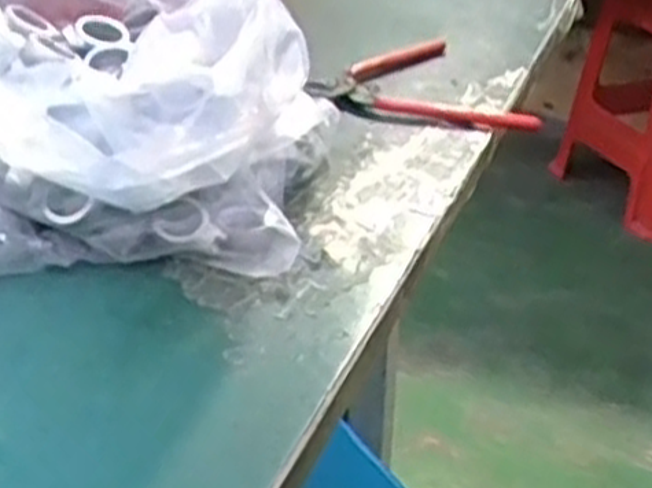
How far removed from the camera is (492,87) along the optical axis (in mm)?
635

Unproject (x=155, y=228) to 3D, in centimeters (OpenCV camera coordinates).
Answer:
(-7.4, -0.7, 44.6)

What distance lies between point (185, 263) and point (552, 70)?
1708 millimetres

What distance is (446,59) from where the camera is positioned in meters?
0.664

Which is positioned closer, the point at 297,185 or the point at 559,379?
the point at 297,185

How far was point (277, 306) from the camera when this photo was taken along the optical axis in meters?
0.415

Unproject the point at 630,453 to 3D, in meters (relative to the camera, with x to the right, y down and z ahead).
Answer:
(0.433, 0.298, 1.416)

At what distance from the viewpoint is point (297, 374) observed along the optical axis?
1.240ft

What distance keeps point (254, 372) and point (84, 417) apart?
6.2cm

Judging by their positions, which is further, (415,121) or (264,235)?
(415,121)

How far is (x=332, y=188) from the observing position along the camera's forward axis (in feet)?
1.665

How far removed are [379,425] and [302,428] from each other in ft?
2.166

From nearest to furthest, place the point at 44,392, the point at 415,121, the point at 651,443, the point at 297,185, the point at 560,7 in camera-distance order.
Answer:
the point at 44,392
the point at 297,185
the point at 415,121
the point at 560,7
the point at 651,443

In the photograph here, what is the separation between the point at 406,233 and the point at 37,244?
0.538 feet

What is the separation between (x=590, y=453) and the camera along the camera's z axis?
1406mm

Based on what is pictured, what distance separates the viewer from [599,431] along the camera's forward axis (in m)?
1.450

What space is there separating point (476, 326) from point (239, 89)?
127.2 cm

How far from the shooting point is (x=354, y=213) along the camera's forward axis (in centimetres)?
48.4

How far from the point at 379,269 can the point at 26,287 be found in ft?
0.491

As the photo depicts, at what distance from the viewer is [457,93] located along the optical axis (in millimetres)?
625

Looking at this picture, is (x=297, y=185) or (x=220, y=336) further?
(x=297, y=185)

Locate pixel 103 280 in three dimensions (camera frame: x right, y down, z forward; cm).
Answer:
(-9.5, 1.6, 43.8)

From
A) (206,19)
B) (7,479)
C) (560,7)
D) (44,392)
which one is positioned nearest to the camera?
(7,479)
